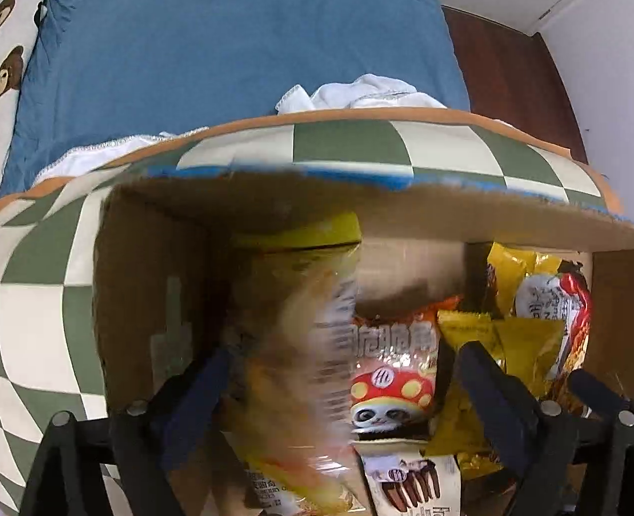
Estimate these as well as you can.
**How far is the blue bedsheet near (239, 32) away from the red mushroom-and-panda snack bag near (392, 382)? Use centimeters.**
69.0cm

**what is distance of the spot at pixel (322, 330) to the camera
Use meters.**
0.116m

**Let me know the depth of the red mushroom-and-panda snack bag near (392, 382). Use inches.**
5.4in

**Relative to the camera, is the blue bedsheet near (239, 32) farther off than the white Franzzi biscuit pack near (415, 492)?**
yes

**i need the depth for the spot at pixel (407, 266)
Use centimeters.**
18.1cm

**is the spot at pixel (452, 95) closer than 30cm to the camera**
no

